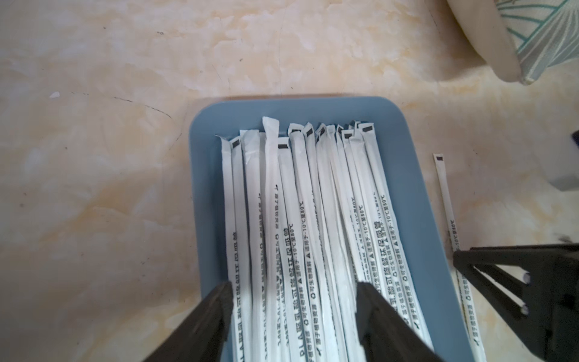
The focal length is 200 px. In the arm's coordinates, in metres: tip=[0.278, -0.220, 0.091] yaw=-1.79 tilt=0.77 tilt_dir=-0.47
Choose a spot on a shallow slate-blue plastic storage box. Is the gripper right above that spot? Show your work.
Shallow slate-blue plastic storage box: at (226, 117)
Spot straight below the gripper: (271, 272)
Error right in the picture ≈ -0.041 m
Error up in the picture ≈ 0.111 m
Picture right, in the arm's axes = (cos(yaw), sin(yaw)) = (cos(-1.79), sin(-1.79)) = (-0.217, -0.976)
Picture up, in the arm's axes = (-sin(yaw), cos(yaw)) = (0.976, -0.217)
Move = error right × picture right + error up × picture up = -0.041 × (-0.217, -0.976) + 0.111 × (0.976, -0.217) = (0.117, 0.016) m
New position = tip + move = (0.278, -0.220) + (0.117, 0.016) = (0.395, -0.204) m
Distance to move = √(0.117² + 0.016²) = 0.118 m
Lined up (within 0.02 m)? 0.118 ≥ 0.02, so no
